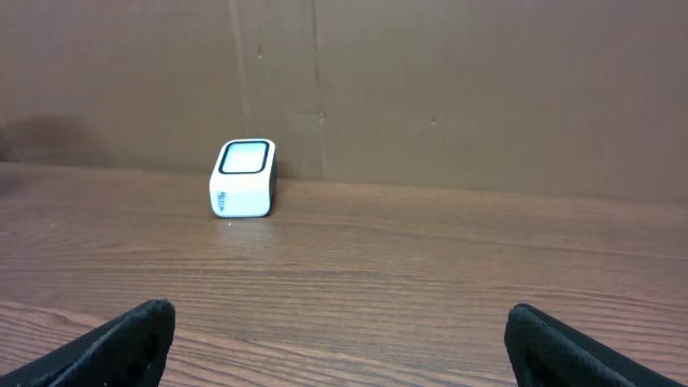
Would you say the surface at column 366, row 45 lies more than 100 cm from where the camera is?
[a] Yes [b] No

[b] No

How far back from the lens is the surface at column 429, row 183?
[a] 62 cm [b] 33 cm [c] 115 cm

[a] 62 cm

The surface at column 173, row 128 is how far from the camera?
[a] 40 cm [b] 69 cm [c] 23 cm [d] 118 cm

[b] 69 cm

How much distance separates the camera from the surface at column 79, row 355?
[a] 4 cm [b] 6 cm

[b] 6 cm

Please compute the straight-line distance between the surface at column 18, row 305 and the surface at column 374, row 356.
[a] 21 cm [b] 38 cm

[b] 38 cm

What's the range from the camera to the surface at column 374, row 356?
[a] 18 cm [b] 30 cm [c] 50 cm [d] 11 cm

[b] 30 cm

